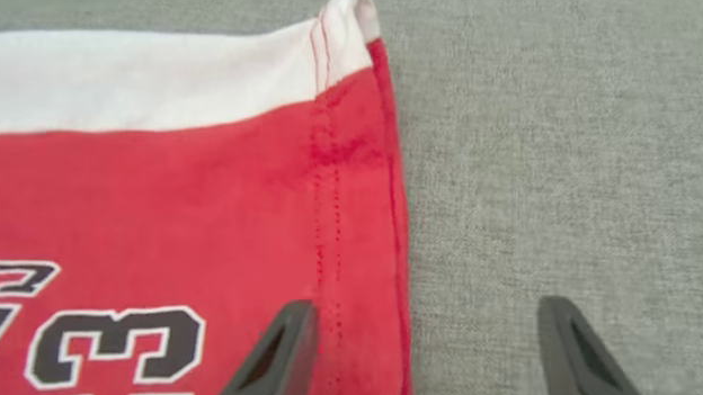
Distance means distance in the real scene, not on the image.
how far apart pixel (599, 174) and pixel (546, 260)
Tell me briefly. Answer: Around 31 mm, point to point.
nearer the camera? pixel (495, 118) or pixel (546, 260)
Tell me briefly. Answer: Pixel (546, 260), it seems.
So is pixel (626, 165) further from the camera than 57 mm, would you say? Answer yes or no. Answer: Yes.
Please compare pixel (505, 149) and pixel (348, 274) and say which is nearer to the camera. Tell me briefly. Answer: Pixel (348, 274), I think.
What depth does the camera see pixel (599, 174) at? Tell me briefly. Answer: Around 142 mm.
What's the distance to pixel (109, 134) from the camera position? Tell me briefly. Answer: Close to 151 mm.
